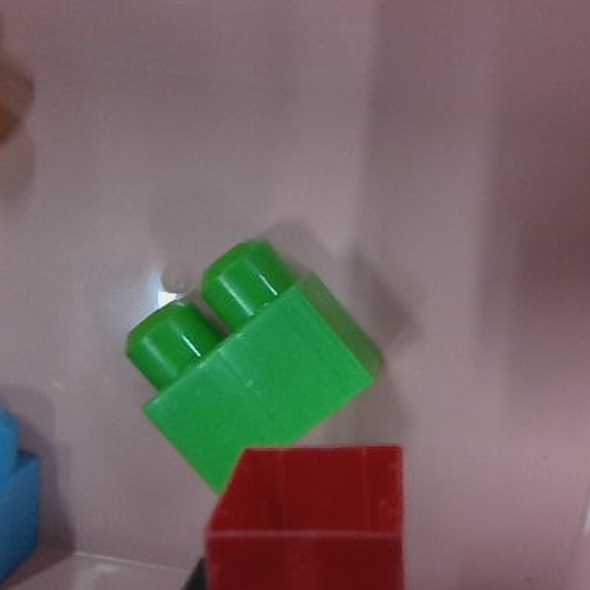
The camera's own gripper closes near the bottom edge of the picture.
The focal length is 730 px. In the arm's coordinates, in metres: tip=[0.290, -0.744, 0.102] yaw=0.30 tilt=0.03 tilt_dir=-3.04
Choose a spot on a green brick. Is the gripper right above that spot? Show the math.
Green brick: at (251, 377)
Where the gripper would land: (449, 438)
Offset right in the image ≈ -0.060 m
Offset up in the image ≈ 0.030 m
Image right, in the arm's axes = (cos(yaw), sin(yaw)) = (cos(0.30), sin(0.30)) = (0.955, 0.296)
Image up, in the arm's axes = (-sin(yaw), cos(yaw)) = (-0.296, 0.955)
Move = offset right · image right + offset up · image up = -0.060 · (0.955, 0.296) + 0.030 · (-0.296, 0.955) = (-0.066, 0.011) m
Goal = tip + move = (0.290, -0.744) + (-0.066, 0.011) = (0.224, -0.733) m
Distance to move = √((-0.066)² + 0.011²) = 0.067 m
Lined up (within 0.02 m)? 0.067 ≥ 0.02, so no
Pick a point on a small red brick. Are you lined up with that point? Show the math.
Small red brick: at (308, 575)
Where the gripper would land: (449, 438)
Offset right in the image ≈ -0.026 m
Offset up in the image ≈ 0.017 m, after correcting for the viewing angle (in raw pixels, the point is below the landing spot)
Image right, in the arm's axes = (cos(yaw), sin(yaw)) = (cos(0.30), sin(0.30)) = (0.955, 0.296)
Image up, in the arm's axes = (-sin(yaw), cos(yaw)) = (-0.296, 0.955)
Move = offset right · image right + offset up · image up = -0.026 · (0.955, 0.296) + 0.017 · (-0.296, 0.955) = (-0.030, 0.009) m
Goal = tip + move = (0.290, -0.744) + (-0.030, 0.009) = (0.260, -0.735) m
Distance to move = √((-0.030)² + 0.009²) = 0.031 m
Lined up (within 0.02 m)? 0.031 ≥ 0.02, so no
